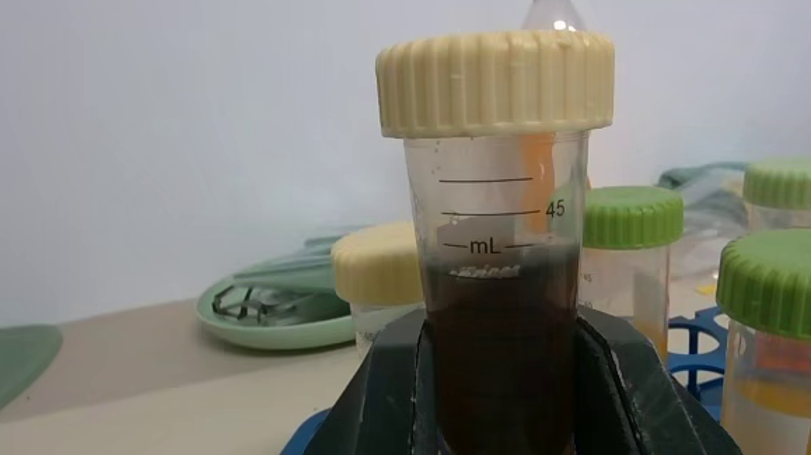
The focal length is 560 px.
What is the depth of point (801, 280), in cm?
9.8
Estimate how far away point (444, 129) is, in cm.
7.2
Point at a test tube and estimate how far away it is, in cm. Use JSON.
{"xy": [807, 296], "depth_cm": 9.7}
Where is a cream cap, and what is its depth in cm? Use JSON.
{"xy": [514, 80], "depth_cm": 6.8}
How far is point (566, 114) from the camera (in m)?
0.071
